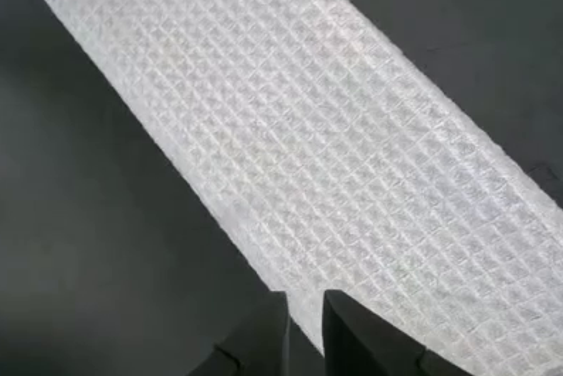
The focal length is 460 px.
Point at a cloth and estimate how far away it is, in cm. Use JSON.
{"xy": [372, 202], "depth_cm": 18.2}
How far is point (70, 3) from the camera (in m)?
0.228
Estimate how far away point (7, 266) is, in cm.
27.5
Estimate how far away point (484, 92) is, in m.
0.163
